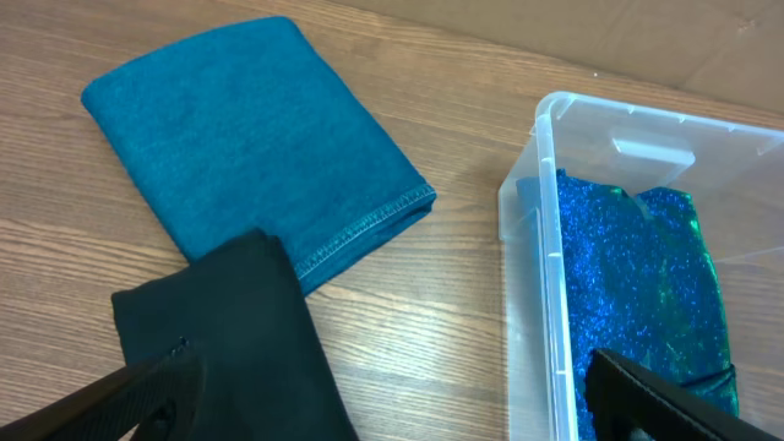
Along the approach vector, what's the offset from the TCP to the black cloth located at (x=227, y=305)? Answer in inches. About 6.5 in along the axis.
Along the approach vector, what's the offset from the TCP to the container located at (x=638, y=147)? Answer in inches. About 12.1 in along the axis.
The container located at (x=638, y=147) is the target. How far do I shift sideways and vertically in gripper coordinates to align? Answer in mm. To line the gripper up with the container located at (x=638, y=147) in its own frame, it should move 239 mm right and 33 mm down.
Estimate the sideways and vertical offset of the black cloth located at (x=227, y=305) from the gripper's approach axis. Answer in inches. The gripper should go 4.8 in left and 4.4 in down.
